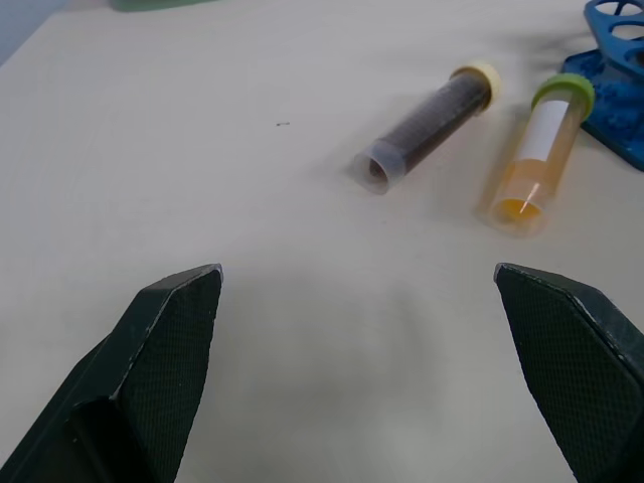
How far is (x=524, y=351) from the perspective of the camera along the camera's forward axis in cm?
9.0

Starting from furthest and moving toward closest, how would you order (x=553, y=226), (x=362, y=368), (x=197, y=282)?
1. (x=553, y=226)
2. (x=362, y=368)
3. (x=197, y=282)

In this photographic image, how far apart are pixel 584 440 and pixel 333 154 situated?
207mm

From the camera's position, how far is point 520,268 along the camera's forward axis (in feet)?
0.303

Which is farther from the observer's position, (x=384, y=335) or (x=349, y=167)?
(x=349, y=167)

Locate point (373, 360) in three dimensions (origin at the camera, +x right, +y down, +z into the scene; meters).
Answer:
(0.019, 0.045, 0.153)

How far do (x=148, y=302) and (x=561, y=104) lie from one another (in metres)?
0.239

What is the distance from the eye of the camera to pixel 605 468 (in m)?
0.063

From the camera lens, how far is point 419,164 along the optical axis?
0.780 ft

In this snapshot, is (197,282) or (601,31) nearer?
(197,282)

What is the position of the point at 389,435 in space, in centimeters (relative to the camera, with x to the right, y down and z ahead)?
(2.2, 6.3, 13.0)

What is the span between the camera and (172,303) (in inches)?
2.89

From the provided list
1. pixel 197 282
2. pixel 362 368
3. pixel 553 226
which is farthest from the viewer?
pixel 553 226

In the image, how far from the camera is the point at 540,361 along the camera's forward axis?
0.083 m

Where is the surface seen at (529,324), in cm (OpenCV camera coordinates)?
(4.5, 1.8, 8.6)

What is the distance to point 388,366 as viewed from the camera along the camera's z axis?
0.493ft

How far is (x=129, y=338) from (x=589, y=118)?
27.5cm

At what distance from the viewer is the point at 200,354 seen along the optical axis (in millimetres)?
85

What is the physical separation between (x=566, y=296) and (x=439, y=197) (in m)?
0.153

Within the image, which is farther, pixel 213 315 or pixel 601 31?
pixel 601 31

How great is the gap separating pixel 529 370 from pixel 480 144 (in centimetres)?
19.0

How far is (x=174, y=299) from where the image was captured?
0.244 ft

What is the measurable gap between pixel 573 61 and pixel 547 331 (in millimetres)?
275
